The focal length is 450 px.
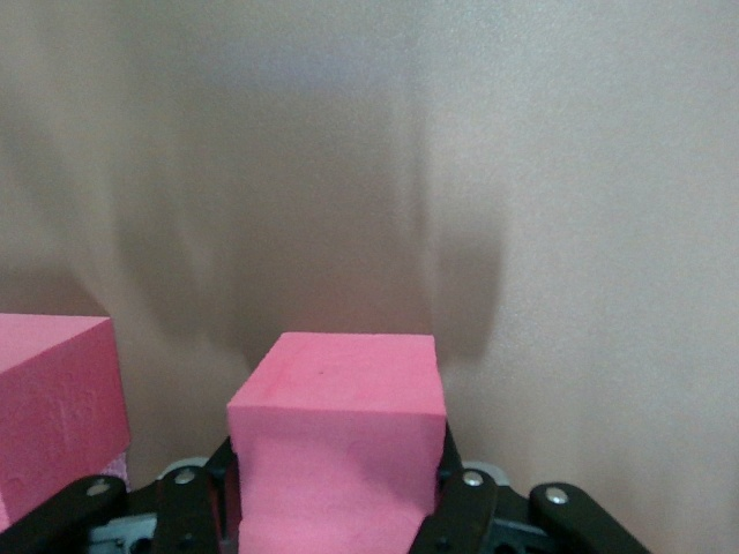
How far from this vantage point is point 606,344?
168 mm

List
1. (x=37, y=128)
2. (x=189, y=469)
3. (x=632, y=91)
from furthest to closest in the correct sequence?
(x=37, y=128) → (x=632, y=91) → (x=189, y=469)

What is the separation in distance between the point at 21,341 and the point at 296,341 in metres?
0.099

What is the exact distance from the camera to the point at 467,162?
0.157 meters

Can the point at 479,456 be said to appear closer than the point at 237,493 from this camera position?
No

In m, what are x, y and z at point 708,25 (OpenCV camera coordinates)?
(0.106, -0.081, 0.141)

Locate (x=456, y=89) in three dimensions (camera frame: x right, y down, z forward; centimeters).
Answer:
(2.8, -6.5, 15.2)

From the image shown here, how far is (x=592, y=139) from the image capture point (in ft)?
0.497

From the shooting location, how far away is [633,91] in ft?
0.482

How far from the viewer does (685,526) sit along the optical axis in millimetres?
183

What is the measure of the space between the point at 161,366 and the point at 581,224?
6.90 inches

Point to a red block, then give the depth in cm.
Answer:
(340, 444), 12.0 cm

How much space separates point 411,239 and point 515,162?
0.148 feet

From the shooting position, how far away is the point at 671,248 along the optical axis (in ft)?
0.518

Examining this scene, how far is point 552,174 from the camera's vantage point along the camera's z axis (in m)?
0.155

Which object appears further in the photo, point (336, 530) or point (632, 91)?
point (632, 91)

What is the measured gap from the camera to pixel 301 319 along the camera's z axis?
177 millimetres

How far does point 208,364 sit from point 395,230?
0.313 feet
